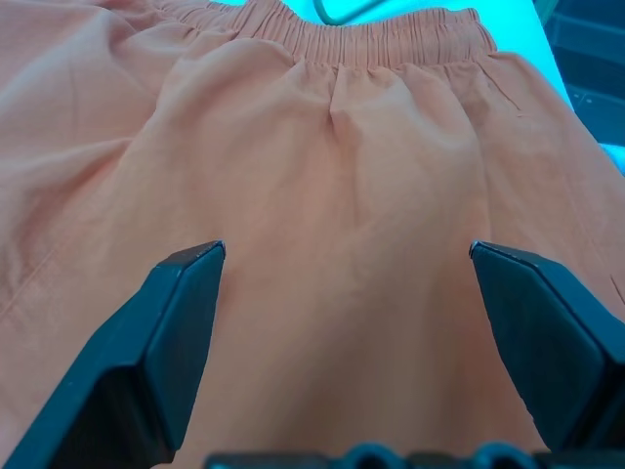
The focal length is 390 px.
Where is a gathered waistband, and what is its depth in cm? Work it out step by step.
Position in the image: (433, 36)
Endpoints: (194, 28), (494, 41)
Span in pixels = sqrt((494 - 194)^2 + (41 - 28)^2) = 300 px
Actual span ≈ 16.1 cm
Distance from the camera = focal length * actual span / span in pixels = 390 * 16.1 / 300 = 20.9 cm
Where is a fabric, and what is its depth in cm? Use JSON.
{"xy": [348, 156], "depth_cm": 15.2}
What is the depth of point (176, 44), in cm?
20.2
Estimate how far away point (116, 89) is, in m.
0.179
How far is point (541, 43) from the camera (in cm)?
21.4
